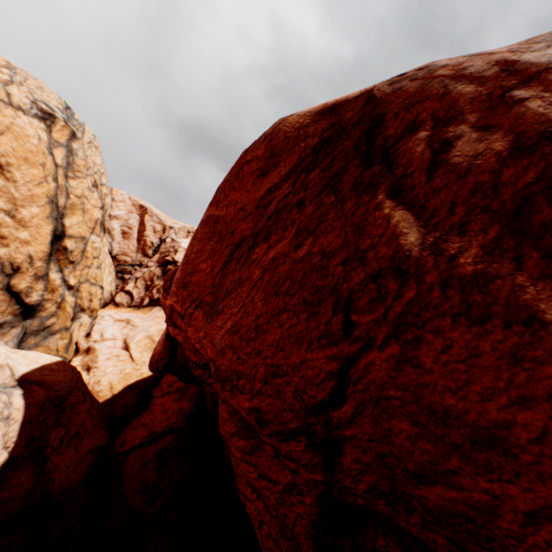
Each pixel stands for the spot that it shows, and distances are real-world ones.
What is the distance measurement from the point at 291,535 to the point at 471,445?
383 cm

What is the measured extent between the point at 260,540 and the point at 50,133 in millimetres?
24245

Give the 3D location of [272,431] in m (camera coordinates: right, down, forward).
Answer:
(-0.05, 2.51, 4.45)

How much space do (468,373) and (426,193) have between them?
2317mm

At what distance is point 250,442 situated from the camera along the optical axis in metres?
5.47

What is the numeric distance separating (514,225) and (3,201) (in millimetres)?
22053

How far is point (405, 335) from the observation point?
3.32 metres

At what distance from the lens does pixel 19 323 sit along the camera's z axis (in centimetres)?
1747

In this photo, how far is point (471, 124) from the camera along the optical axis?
12.9 feet

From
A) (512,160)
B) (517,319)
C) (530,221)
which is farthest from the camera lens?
(512,160)

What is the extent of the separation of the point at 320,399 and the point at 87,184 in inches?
973

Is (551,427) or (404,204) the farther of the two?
(404,204)

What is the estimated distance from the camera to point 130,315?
80.7 ft

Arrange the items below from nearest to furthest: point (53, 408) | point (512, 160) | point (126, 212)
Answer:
1. point (512, 160)
2. point (53, 408)
3. point (126, 212)

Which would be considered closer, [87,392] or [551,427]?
[551,427]

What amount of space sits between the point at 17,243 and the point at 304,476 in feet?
67.3

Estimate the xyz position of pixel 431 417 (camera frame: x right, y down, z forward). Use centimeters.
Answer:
(178, 161, 315)

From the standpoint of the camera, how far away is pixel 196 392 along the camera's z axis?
2092 cm

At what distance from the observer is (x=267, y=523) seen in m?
5.36

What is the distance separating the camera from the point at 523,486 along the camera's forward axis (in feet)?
8.36

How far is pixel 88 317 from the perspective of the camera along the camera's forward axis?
72.7ft

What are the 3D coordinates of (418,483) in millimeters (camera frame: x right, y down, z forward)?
(1737, 2525, 3359)

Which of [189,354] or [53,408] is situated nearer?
[53,408]
